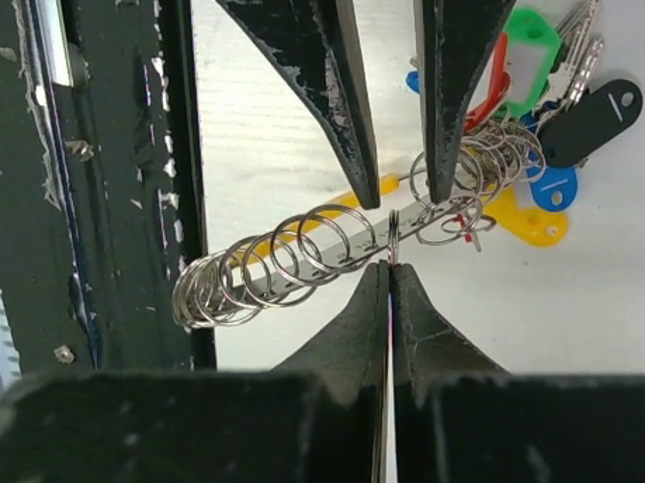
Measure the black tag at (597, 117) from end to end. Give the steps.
Actual size ~ 4.6 cm
Edges: (545, 155), (639, 88)
Size in the image = sqrt((639 - 545)**2 + (155 - 88)**2) = 115 px
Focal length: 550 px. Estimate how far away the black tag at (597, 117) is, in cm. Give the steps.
Depth = focal length * actual size / size in the image = 550 * 4.6 / 115 = 22.0 cm
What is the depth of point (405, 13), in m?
0.23
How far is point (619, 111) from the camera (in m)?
0.23
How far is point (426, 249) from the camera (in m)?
0.27
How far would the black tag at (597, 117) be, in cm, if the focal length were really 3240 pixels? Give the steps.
Depth = focal length * actual size / size in the image = 3240 * 4.6 / 115 = 129.6 cm
